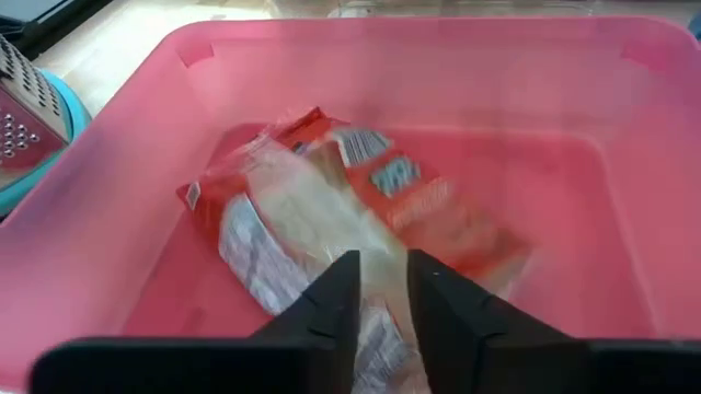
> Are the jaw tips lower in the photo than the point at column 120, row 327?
No.
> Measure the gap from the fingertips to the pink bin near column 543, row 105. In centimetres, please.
14.0 centimetres.
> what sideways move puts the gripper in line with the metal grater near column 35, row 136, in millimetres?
Left 187 millimetres.
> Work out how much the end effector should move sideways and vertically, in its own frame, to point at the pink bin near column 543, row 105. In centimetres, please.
Right 9.1 centimetres / up 3.9 centimetres.
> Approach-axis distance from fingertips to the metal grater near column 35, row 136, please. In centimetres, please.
9.8 centimetres.
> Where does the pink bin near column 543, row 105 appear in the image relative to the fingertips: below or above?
Above.
